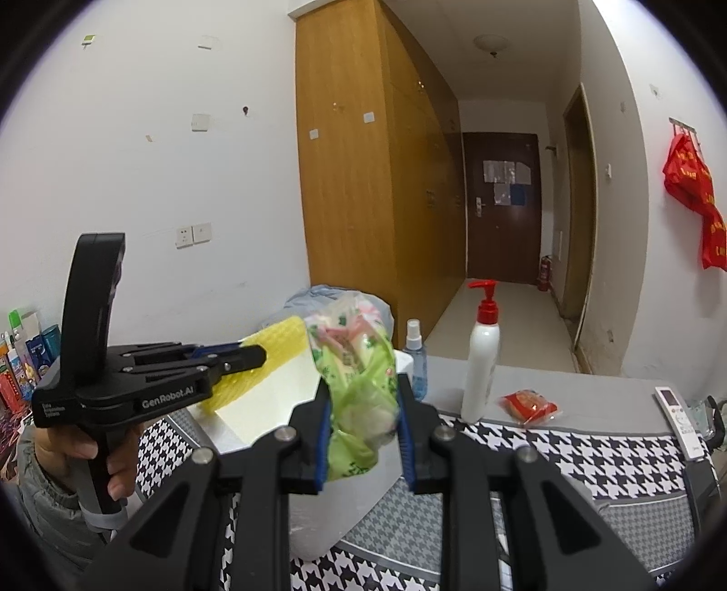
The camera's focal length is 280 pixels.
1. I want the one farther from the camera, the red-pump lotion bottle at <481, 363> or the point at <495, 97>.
point at <495, 97>
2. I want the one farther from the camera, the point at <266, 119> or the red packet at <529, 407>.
point at <266, 119>
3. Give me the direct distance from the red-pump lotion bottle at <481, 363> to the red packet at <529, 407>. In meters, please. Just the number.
0.119
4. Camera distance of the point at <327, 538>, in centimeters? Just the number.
18.9
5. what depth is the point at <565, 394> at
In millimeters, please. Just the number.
365
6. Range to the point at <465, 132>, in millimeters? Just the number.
3028
